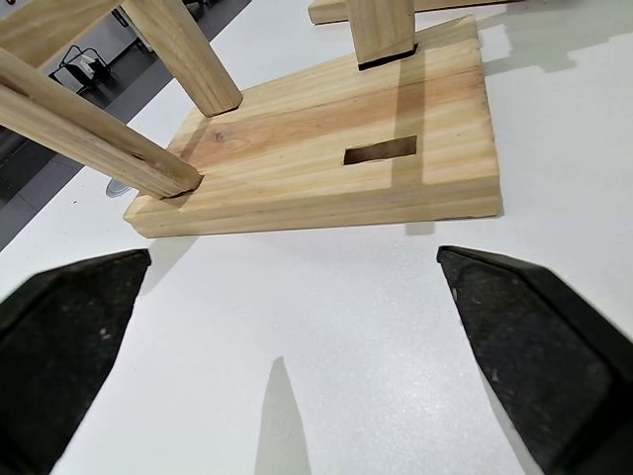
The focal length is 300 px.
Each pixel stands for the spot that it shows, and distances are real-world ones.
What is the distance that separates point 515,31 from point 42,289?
289 mm

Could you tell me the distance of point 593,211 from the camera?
0.120m

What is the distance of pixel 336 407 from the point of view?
121mm

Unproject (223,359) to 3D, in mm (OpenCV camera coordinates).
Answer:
(-47, 57, 155)

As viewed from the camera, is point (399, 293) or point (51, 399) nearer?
point (51, 399)

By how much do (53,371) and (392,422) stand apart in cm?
10.4

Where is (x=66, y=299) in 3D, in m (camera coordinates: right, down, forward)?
(-0.054, 0.011, 0.065)

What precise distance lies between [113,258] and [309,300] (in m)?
0.091

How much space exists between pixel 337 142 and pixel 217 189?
81 millimetres

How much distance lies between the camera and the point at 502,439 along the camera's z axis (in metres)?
0.095

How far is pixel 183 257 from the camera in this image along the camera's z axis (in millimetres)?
217

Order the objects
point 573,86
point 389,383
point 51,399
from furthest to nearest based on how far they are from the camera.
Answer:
1. point 573,86
2. point 389,383
3. point 51,399

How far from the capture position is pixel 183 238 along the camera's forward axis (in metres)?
0.229

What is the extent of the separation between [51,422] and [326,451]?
89mm

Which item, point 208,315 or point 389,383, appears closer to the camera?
point 389,383

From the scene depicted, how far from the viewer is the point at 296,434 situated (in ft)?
0.397

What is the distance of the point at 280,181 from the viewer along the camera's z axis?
16.8 cm

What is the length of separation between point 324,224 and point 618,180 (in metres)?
0.129

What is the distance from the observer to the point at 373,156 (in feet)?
0.495

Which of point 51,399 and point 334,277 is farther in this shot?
point 334,277

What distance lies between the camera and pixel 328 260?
0.528 ft

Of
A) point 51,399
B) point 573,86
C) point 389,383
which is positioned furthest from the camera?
point 573,86

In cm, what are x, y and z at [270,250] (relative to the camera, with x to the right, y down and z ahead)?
(-2.7, 0.1, 18.5)
